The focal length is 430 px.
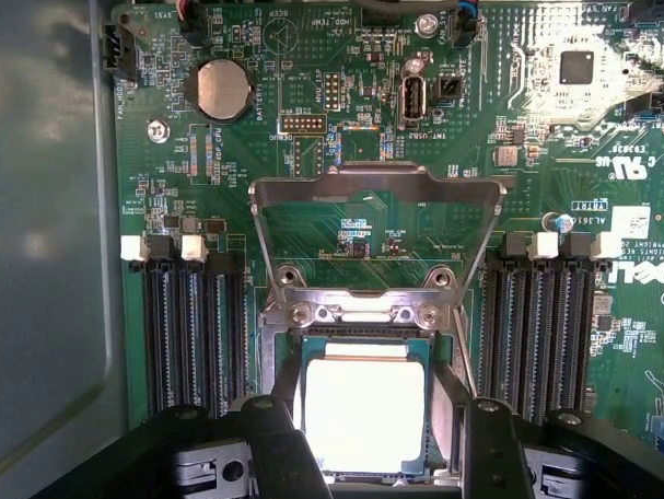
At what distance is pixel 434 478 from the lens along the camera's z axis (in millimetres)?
158

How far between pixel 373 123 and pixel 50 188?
10.4cm

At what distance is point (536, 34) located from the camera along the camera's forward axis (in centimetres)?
14.6

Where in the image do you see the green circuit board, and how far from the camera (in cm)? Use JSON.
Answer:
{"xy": [306, 69], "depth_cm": 14.9}

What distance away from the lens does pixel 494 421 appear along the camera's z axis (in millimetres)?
97

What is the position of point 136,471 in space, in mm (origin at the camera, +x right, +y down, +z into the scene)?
(-37, 42, 80)

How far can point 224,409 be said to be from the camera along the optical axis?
0.162m

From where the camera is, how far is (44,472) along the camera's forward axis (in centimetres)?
12.3

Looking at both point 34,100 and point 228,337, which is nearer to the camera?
point 34,100

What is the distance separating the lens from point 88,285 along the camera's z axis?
144 millimetres

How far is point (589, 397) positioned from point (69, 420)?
0.590 ft

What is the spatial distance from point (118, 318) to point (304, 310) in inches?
2.74

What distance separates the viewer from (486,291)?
0.507 ft

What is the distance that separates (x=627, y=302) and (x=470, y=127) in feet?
0.279

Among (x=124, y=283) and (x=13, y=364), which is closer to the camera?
(x=13, y=364)

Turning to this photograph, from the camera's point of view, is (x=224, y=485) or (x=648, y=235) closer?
(x=224, y=485)

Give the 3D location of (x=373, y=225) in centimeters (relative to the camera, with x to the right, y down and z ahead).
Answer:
(1.5, -0.8, 15.5)

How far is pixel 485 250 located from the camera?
0.153 m
